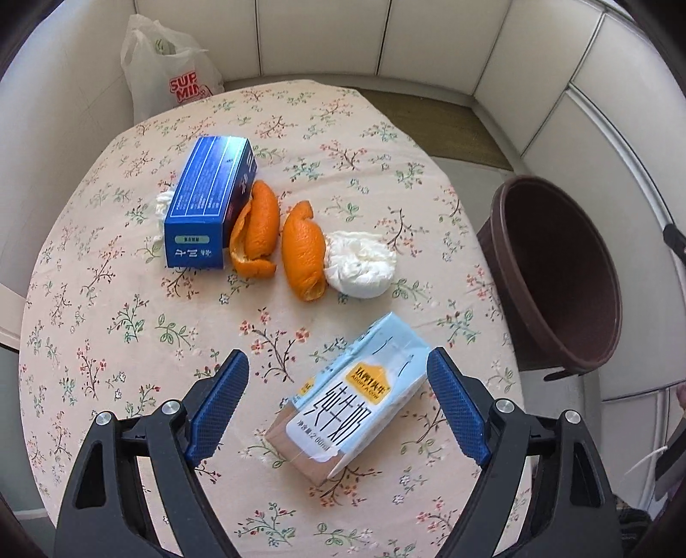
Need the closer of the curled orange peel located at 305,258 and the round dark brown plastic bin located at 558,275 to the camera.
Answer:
curled orange peel
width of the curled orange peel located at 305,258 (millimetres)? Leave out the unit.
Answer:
35
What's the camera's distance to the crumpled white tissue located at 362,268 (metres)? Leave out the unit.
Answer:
0.186
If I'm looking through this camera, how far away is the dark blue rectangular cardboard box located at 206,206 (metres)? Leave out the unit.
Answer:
0.190
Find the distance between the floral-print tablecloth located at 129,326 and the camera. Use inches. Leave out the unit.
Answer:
7.3
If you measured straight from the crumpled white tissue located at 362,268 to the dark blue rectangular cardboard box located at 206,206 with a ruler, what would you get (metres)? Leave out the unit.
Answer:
0.135
